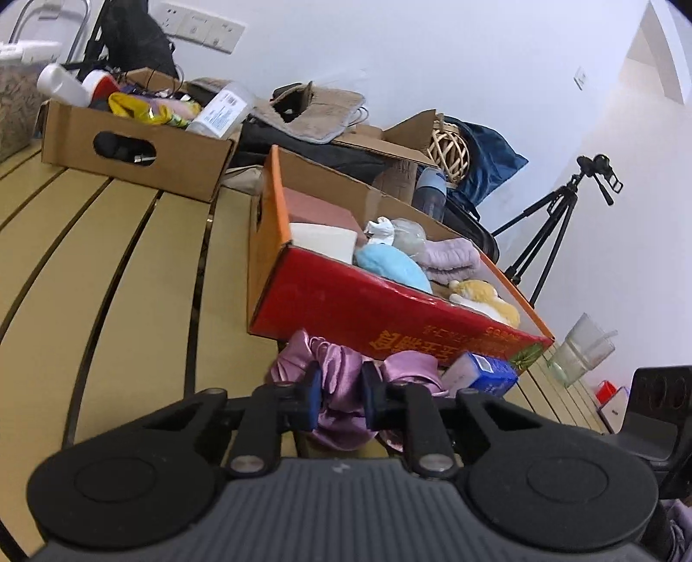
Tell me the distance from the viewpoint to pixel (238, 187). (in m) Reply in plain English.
The z-distance from the camera to pixel (238, 187) is 0.37 m.

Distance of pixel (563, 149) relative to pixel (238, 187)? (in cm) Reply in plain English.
The distance from pixel (238, 187) to pixel (563, 149) is 142 cm.

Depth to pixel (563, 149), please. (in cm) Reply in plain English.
In this image, the depth of pixel (563, 149) is roughly 109 cm.

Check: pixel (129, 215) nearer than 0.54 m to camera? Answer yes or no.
Yes

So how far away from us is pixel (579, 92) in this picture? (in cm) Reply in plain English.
Seen from the camera, pixel (579, 92) lies at a depth of 92 cm.

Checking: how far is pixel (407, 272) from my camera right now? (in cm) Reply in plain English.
The range from the camera to pixel (407, 272) is 31 cm.

